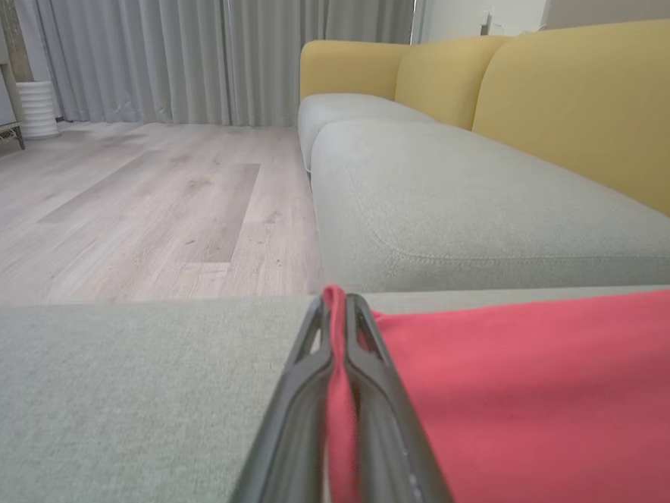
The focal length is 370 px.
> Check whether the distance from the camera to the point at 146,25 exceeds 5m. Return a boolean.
False
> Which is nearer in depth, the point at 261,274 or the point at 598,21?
point at 261,274
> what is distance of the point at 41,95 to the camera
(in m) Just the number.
2.456
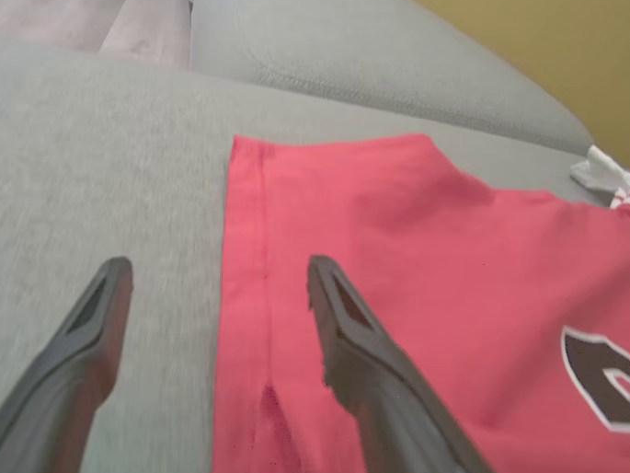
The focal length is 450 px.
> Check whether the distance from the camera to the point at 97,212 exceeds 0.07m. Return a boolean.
True
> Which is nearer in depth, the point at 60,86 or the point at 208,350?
point at 208,350
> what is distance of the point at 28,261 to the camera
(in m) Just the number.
0.140
